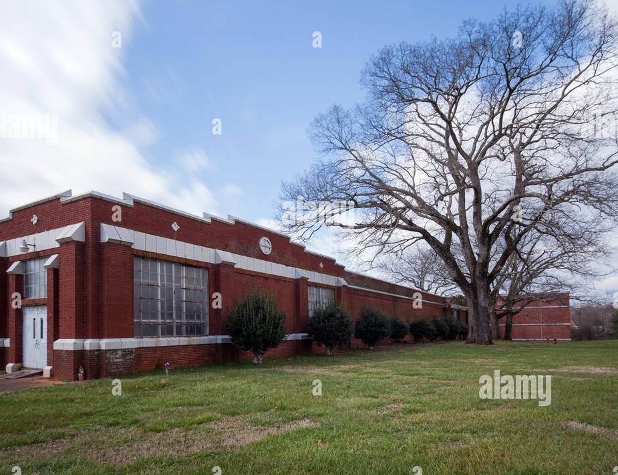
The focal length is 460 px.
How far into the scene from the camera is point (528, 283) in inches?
1360

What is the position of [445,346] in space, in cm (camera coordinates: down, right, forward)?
(635, 792, 2627)

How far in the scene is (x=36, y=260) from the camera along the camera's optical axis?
14707 mm

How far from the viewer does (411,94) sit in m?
25.3

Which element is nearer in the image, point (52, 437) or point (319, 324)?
point (52, 437)

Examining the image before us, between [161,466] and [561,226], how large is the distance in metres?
22.1

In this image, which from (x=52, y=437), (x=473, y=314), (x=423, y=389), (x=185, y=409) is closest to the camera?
(x=52, y=437)

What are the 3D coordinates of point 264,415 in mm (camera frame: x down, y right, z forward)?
(2745, -675, 7012)

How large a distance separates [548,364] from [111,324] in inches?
525

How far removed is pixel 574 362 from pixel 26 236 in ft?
60.3

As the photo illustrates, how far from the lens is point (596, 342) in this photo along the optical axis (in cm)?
3157

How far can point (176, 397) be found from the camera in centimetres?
904

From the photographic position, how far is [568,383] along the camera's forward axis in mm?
9564

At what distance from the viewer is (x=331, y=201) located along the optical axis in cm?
2289

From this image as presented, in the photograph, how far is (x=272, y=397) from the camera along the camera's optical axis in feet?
28.2

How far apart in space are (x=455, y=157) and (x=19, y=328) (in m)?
21.1

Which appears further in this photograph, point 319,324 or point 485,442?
point 319,324

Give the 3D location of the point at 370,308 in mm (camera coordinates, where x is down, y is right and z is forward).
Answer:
(4219, 3650, 26909)

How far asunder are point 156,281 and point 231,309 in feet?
11.4

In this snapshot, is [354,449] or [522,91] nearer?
[354,449]

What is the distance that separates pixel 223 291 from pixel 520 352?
1410 centimetres

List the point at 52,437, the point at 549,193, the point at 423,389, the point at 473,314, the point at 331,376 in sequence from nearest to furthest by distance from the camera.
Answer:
the point at 52,437, the point at 423,389, the point at 331,376, the point at 549,193, the point at 473,314

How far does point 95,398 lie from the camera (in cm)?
906
